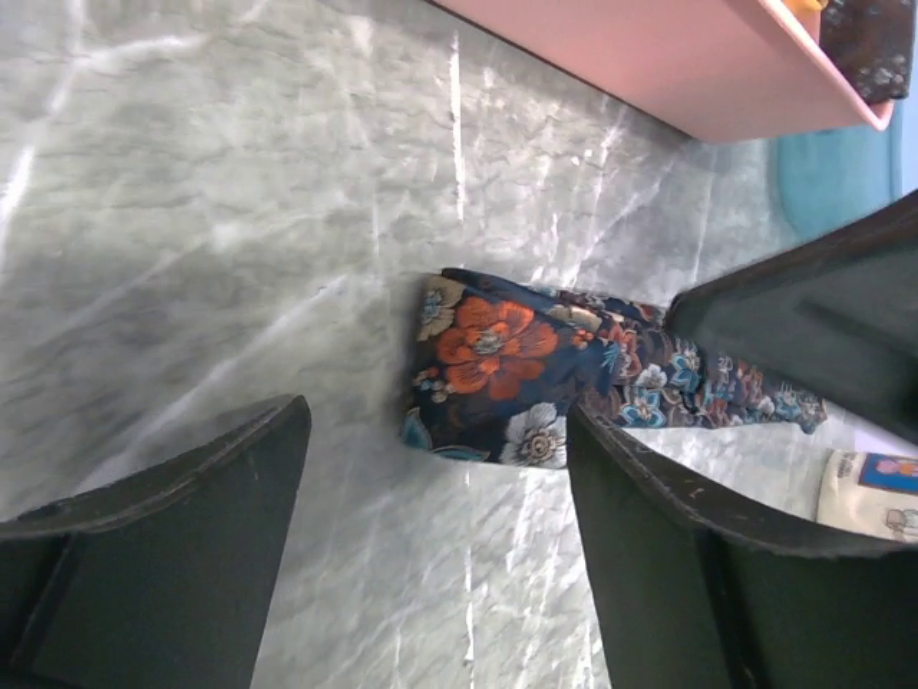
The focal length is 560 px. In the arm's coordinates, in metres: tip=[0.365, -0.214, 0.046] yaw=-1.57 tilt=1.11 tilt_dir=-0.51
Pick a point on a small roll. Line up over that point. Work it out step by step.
Small roll: pixel (495, 371)
Spot straight below the gripper: (365, 406)
Offset right in the image ≈ 0.019 m
Offset up in the image ≈ 0.012 m
Image right, in the arm's axes = (cos(yaw), sin(yaw)) = (cos(-1.57), sin(-1.57)) = (0.001, -1.000)
Image up, in the arm's axes = (-sin(yaw), cos(yaw)) = (1.000, 0.001)
Move = offset right × image right + offset up × image up = 0.019 × (0.001, -1.000) + 0.012 × (1.000, 0.001) = (0.012, -0.019) m
New position = tip + move = (0.365, -0.214) + (0.012, -0.019) = (0.377, -0.233) m
Distance to move = √(0.012² + (-0.019)²) = 0.022 m
Lined up already (within 0.02 m)? 0.022 ≥ 0.02, so no
